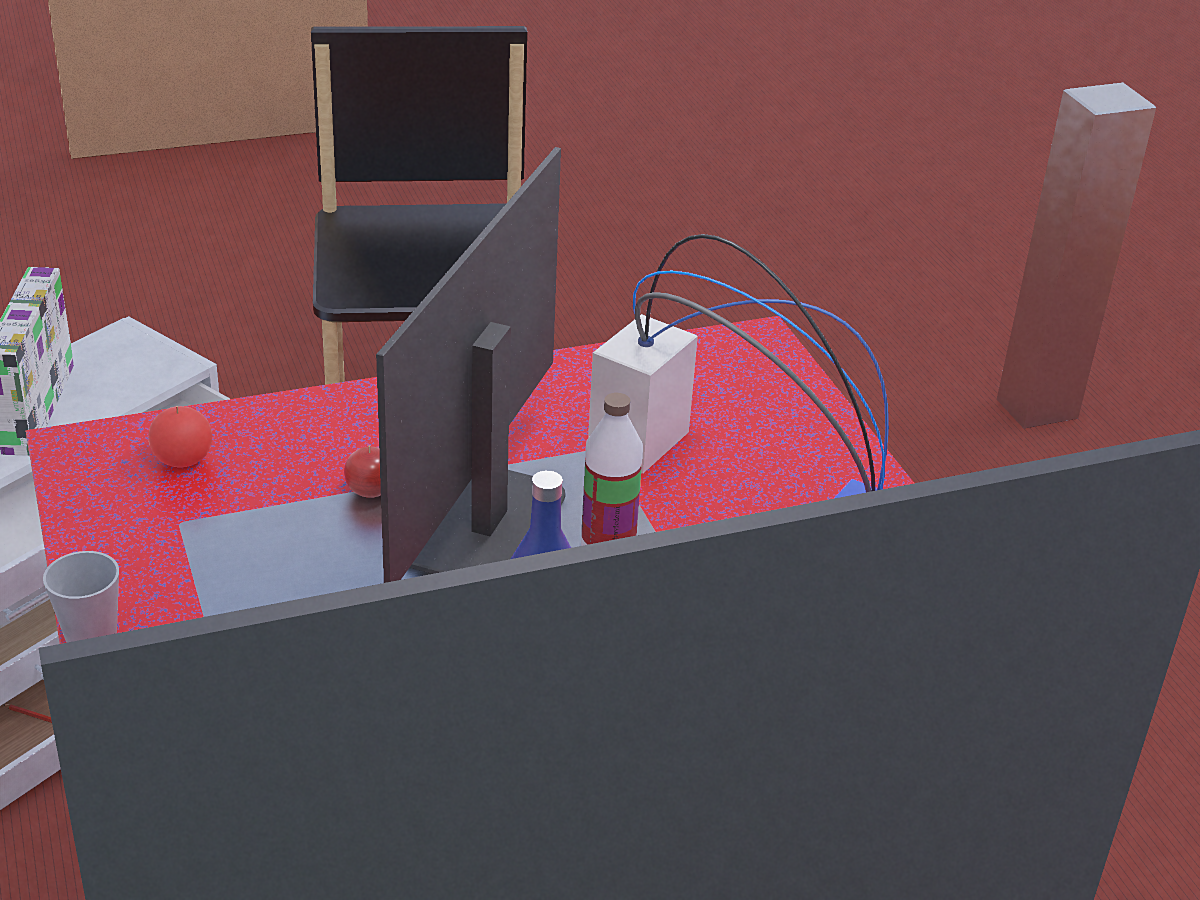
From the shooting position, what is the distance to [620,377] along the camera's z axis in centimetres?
221.9

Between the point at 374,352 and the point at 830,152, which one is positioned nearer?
the point at 374,352

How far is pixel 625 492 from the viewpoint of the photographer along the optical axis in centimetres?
207.6

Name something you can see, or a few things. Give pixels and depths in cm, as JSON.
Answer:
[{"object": "bottle", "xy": [612, 475], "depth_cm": 205.7}, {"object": "cup", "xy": [84, 594], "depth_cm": 199.1}]

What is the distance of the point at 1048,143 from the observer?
16.742ft

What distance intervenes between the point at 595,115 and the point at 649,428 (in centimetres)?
302.1

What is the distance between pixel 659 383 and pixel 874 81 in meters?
3.434

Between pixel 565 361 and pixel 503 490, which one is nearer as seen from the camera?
pixel 503 490

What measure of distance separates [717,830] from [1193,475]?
57.5cm

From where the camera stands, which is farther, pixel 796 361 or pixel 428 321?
pixel 796 361

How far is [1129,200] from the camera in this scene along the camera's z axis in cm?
362.4

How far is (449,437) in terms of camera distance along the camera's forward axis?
1998 mm

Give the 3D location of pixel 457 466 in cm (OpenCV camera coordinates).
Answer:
(-16.6, 1.9, 204.8)

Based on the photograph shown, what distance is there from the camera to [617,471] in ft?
6.740

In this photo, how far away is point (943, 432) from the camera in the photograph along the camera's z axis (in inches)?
153.03

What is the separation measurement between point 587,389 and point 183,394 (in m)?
1.049

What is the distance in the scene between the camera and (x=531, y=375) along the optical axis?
7.361 ft

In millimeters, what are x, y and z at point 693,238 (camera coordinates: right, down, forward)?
(112, -254, 2118)
